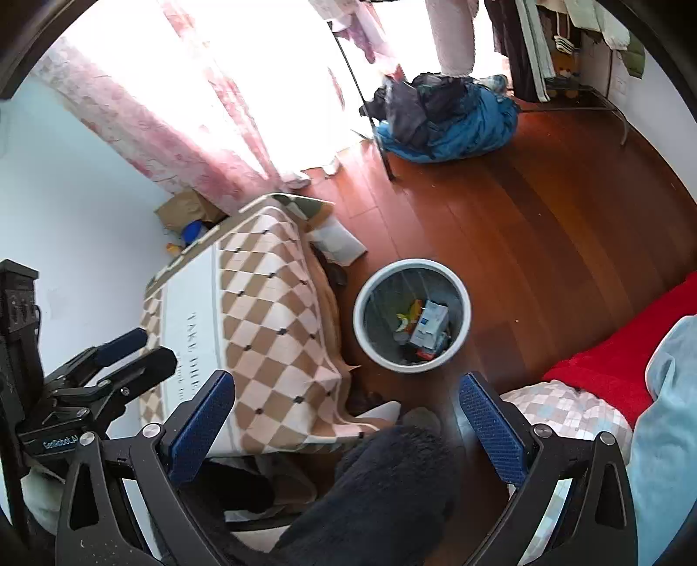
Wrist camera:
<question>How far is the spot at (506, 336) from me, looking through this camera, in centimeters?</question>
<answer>Approx. 69.1cm.</answer>
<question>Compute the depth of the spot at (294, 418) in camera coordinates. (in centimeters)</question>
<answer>Approx. 39.1cm.</answer>
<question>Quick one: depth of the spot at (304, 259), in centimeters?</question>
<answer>Approx. 64.8cm.</answer>
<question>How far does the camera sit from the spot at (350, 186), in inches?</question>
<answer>Approx. 44.8in.</answer>
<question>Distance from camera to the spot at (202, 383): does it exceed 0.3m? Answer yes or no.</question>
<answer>Yes.</answer>
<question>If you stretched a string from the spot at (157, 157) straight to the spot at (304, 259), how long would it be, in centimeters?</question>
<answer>Approx. 82.7cm.</answer>
